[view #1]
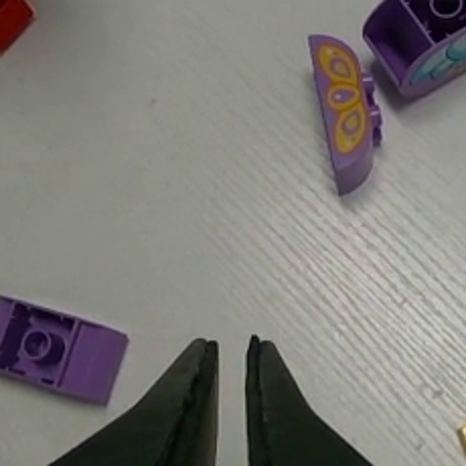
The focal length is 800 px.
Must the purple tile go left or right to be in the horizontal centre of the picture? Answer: left
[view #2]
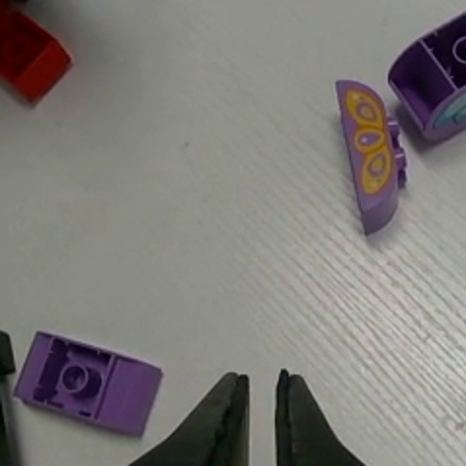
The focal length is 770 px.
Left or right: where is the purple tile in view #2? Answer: right
